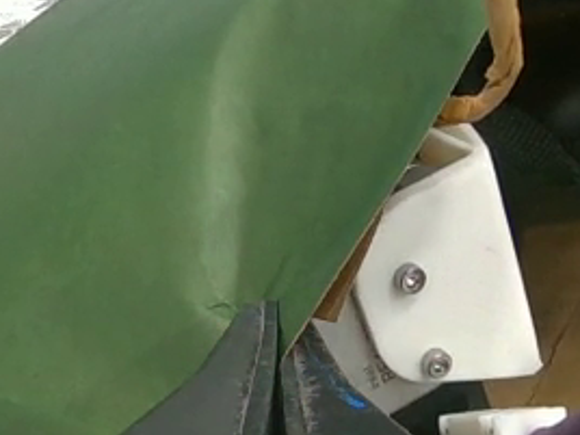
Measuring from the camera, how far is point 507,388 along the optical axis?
0.592 feet

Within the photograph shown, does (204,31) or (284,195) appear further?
(204,31)

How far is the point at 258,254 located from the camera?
150mm

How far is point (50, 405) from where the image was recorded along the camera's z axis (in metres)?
0.163

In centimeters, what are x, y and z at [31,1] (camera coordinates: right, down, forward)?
(-14.0, -11.7, 45.8)

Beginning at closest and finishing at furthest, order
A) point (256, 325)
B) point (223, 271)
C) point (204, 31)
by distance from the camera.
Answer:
point (256, 325), point (223, 271), point (204, 31)

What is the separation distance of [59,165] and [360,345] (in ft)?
0.265

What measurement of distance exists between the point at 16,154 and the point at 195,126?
0.219ft

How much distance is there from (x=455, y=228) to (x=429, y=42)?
3.5 centimetres

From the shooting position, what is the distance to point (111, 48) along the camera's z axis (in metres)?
0.213

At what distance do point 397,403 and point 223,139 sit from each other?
62 mm

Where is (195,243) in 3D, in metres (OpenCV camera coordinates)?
(-0.017, 0.005, 0.156)

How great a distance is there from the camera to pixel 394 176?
14.1 centimetres

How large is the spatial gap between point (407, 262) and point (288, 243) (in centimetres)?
2.4

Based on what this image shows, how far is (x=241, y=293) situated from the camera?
0.147 m

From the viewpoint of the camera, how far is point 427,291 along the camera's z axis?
6.25 inches

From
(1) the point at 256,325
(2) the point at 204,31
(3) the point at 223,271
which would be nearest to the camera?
(1) the point at 256,325

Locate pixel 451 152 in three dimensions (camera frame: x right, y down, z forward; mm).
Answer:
(30, -12, 160)

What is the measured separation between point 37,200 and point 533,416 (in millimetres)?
115

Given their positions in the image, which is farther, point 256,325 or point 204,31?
point 204,31

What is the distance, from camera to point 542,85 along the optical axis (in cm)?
20.8

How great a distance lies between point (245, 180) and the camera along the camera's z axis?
15.9 cm
